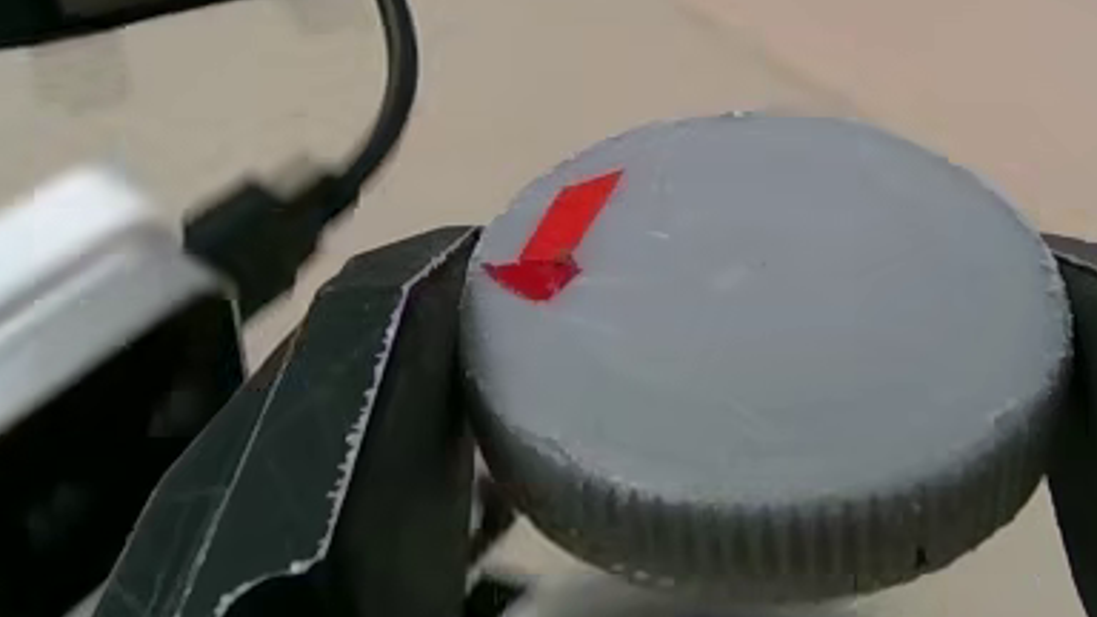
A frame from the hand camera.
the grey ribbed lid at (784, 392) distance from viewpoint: 0.080 metres
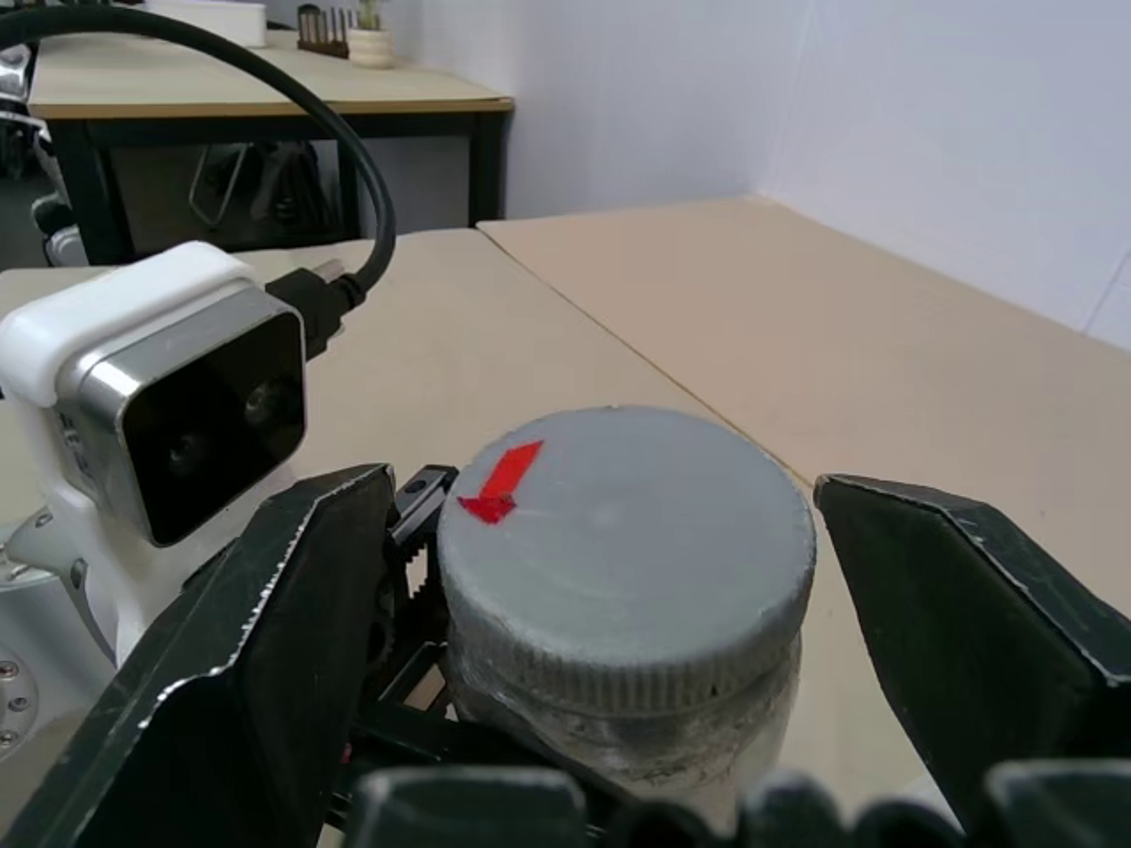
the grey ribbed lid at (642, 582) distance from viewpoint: 0.075 metres
